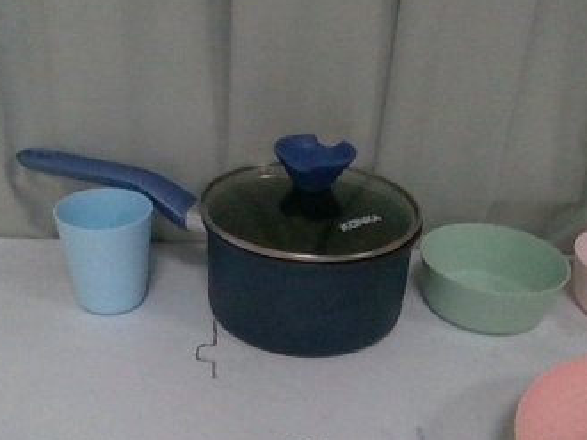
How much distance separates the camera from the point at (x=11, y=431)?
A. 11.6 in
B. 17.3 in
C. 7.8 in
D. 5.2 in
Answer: B
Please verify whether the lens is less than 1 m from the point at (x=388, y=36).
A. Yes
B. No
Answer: A
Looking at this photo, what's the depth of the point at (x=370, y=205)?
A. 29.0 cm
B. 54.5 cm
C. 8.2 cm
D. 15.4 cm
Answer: B
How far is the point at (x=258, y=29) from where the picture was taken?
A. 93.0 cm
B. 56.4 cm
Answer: B
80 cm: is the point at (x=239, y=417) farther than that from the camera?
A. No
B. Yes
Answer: A
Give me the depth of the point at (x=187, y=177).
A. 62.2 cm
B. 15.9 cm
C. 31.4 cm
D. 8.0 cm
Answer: A
